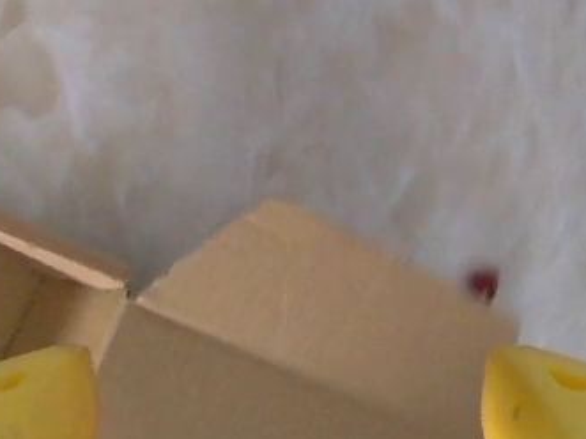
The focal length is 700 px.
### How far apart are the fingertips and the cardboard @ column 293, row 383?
~13.6 centimeters

